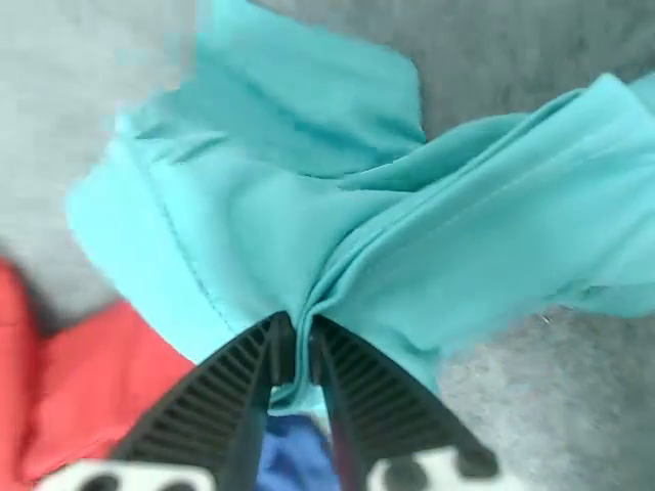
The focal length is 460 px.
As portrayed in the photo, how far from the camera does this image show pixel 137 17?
0.25 m

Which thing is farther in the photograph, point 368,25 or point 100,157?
point 100,157

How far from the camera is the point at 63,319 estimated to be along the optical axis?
0.956 feet

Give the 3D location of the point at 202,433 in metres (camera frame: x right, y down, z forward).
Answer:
(-0.023, 0.034, 0.085)

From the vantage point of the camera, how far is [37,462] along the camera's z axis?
22.2 cm

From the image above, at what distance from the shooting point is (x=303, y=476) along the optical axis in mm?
256

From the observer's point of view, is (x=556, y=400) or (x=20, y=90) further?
(x=20, y=90)

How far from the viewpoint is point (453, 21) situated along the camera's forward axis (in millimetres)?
217

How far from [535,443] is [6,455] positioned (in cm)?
26.9

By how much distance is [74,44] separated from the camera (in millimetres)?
257

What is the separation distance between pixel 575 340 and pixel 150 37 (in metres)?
0.27

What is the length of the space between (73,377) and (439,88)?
0.23 meters

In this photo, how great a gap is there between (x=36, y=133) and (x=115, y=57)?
6.9 cm

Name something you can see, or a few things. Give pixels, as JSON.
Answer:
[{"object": "teal shirt", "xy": [338, 226]}]

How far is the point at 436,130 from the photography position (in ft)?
0.74

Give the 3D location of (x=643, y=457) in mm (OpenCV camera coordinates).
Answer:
(164, 109, 237)

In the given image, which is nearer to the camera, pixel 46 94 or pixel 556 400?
pixel 556 400

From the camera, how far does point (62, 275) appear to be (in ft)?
0.94
